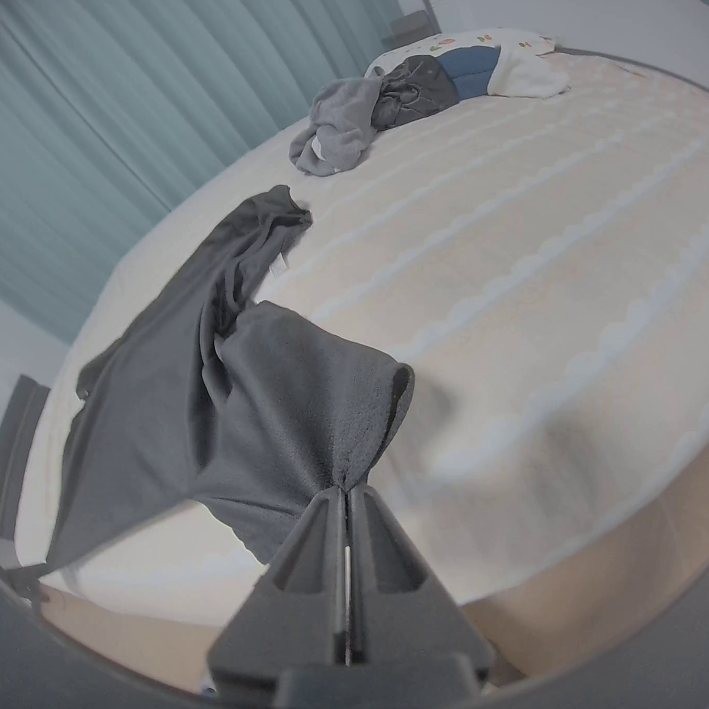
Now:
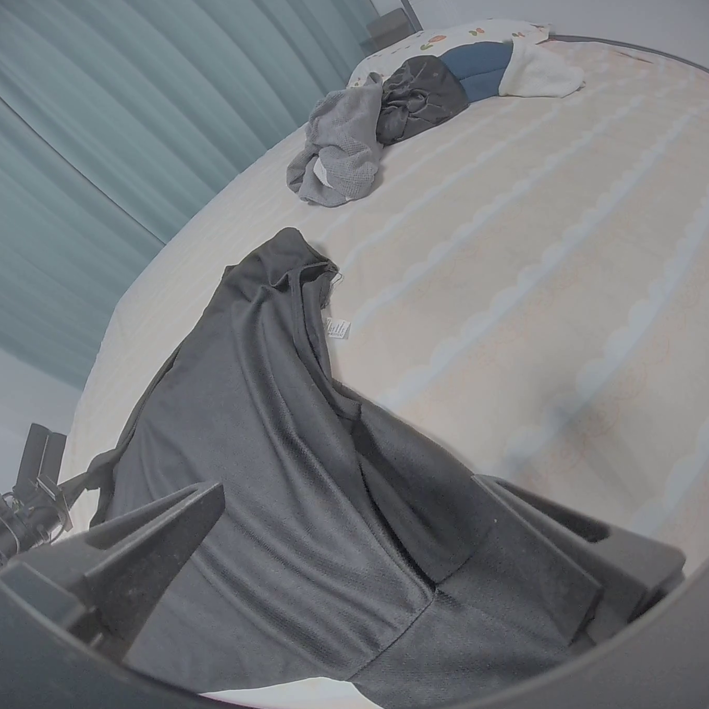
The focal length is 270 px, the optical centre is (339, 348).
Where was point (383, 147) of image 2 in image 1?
[376, 132]
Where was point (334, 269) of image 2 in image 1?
[309, 222]
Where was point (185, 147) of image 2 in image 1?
[202, 120]
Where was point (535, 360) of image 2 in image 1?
[450, 275]
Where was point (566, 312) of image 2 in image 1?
[484, 244]
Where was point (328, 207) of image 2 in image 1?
[319, 176]
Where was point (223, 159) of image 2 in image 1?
[236, 136]
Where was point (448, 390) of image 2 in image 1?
[378, 297]
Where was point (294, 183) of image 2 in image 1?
[294, 157]
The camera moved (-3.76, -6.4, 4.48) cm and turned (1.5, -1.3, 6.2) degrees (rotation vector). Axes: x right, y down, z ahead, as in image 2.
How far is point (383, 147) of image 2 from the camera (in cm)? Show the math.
Same point in image 1: (376, 132)
Lens distortion: too large to triangulate
Estimated depth ≈ 38.6 cm
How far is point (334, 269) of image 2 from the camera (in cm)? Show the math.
Same point in image 1: (309, 222)
Lens distortion: too large to triangulate
Estimated depth ≈ 27.5 cm
